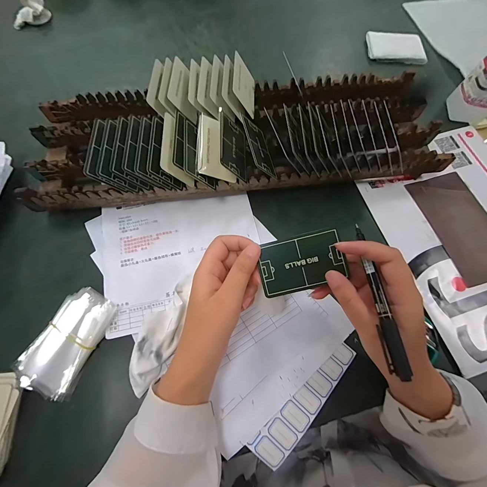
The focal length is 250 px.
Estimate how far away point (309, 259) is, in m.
0.244
